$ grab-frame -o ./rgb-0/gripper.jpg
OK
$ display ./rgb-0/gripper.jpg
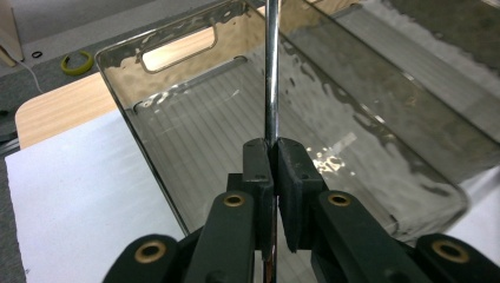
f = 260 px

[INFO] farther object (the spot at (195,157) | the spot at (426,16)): spot at (426,16)
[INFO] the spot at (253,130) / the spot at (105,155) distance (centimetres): 15
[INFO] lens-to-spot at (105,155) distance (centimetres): 26
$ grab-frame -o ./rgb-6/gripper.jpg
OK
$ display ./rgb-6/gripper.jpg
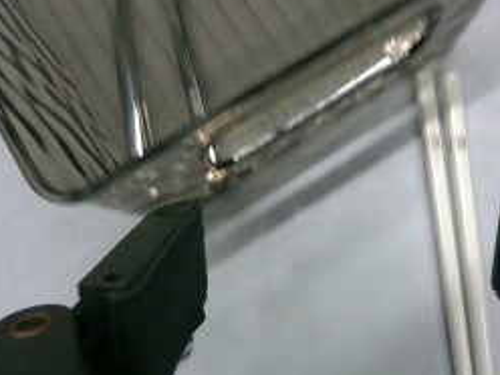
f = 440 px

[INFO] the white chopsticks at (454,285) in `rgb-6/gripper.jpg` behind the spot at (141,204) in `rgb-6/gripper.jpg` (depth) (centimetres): 3
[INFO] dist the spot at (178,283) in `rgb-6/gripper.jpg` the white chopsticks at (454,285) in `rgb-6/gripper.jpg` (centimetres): 12
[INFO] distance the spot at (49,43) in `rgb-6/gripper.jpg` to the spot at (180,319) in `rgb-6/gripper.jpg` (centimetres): 16
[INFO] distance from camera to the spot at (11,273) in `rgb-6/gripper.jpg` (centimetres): 19
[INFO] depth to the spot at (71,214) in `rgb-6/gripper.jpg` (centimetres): 19
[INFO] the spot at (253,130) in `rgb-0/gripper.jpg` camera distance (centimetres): 27
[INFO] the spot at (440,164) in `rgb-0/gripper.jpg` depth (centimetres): 22
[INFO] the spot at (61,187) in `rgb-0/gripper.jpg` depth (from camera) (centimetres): 24
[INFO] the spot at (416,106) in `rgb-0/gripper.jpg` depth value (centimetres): 21
